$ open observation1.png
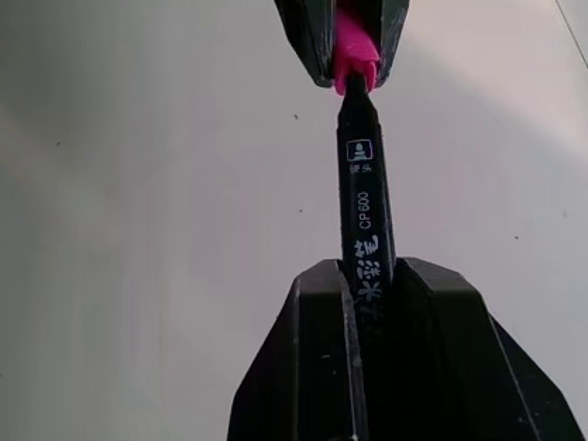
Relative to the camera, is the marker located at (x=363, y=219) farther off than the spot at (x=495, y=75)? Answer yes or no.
no
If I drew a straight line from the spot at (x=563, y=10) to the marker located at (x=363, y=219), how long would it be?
Close to 297 mm.
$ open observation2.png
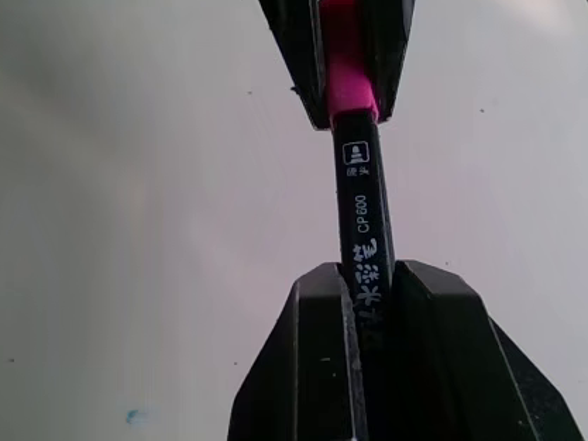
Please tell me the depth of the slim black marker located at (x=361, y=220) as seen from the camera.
96 mm.
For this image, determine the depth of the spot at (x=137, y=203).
The camera is 179 mm from the spot at (x=137, y=203).
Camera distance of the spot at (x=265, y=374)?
Roughly 67 mm from the viewpoint.
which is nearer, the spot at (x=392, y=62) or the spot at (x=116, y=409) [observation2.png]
The spot at (x=392, y=62) is nearer.
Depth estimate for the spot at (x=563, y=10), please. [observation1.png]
327 mm.
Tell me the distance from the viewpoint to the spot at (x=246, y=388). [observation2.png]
It's roughly 66 mm from the lens.
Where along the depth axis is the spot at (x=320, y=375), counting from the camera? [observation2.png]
Maybe 63 mm.
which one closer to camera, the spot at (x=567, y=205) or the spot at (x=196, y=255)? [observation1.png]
Closer: the spot at (x=196, y=255)
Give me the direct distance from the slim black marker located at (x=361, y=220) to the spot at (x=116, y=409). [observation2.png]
Approximately 93 mm.
